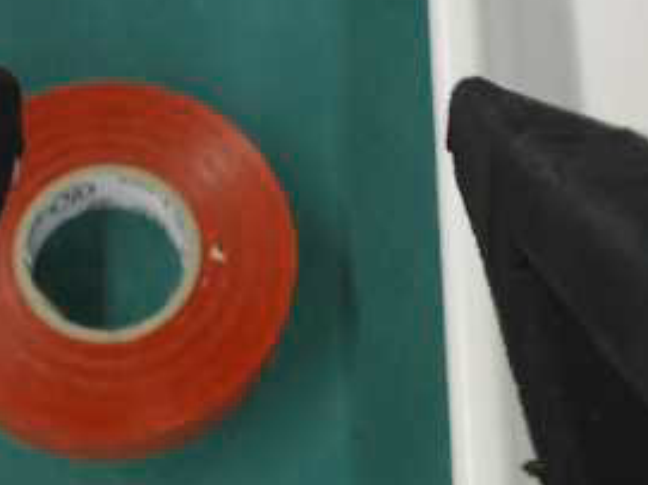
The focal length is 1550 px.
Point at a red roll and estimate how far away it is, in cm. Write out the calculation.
Pixel: (77, 390)
Opposite edges: (89, 456), (187, 99)
Size in the image = √((187 − 89)² + (456 − 99)²) = 370 px
True size ≈ 7.4 cm
Distance from the camera = focal length × true size / size in the image = 1550 × 7.4 / 370 = 31.0 cm
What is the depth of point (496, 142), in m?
0.136
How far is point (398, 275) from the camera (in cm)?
32.7
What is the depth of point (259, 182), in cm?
31.3
